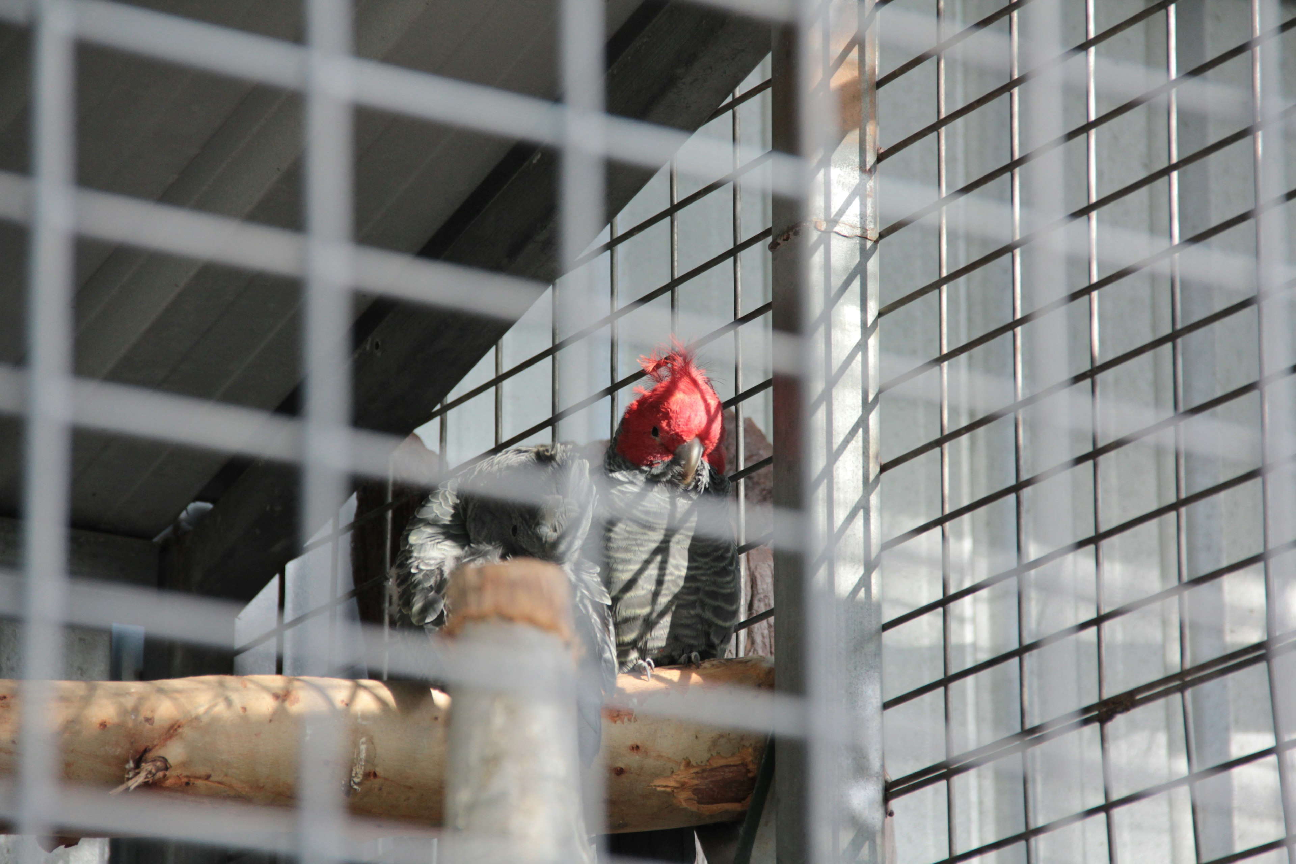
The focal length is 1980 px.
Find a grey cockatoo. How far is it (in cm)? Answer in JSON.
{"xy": [668, 522], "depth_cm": 143.9}
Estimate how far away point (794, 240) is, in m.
1.265
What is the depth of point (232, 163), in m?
1.335
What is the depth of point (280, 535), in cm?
152.6
